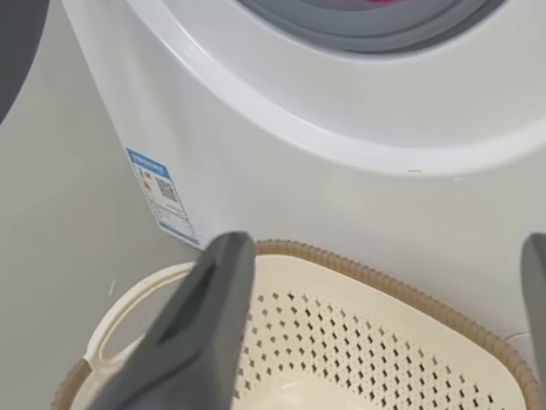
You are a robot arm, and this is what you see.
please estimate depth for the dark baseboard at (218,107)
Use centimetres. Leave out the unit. Dark baseboard not visible.
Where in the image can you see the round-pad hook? Can't see any round-pad hook.
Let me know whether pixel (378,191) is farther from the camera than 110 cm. Nope.
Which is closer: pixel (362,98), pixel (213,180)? pixel (362,98)
